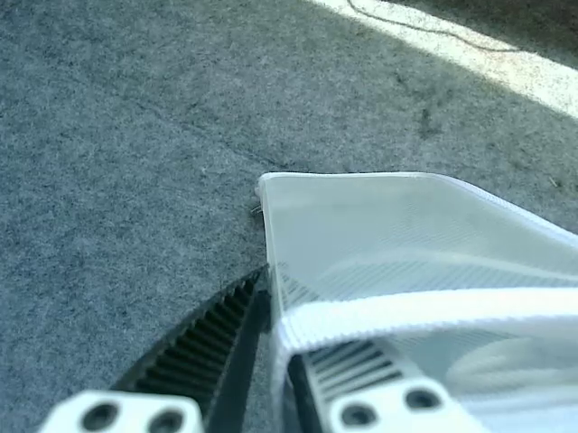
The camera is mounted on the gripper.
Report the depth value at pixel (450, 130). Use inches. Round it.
around 12 inches
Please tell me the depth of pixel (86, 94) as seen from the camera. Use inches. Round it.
around 13 inches
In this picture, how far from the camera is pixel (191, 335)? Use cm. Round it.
around 10 centimeters
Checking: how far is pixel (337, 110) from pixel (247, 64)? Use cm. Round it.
around 8 centimeters
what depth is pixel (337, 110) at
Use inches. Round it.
around 13 inches
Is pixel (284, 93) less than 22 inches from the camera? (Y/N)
Y
